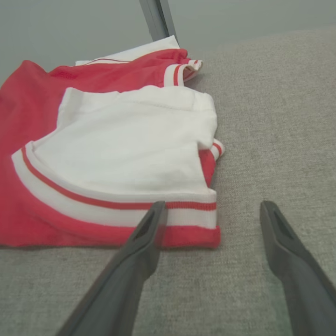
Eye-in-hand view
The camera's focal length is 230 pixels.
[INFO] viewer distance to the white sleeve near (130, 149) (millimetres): 143
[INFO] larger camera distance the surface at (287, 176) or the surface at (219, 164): surface at (219, 164)
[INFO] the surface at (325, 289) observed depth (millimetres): 55
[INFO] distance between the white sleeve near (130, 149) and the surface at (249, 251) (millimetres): 88
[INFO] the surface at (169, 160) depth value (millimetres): 112
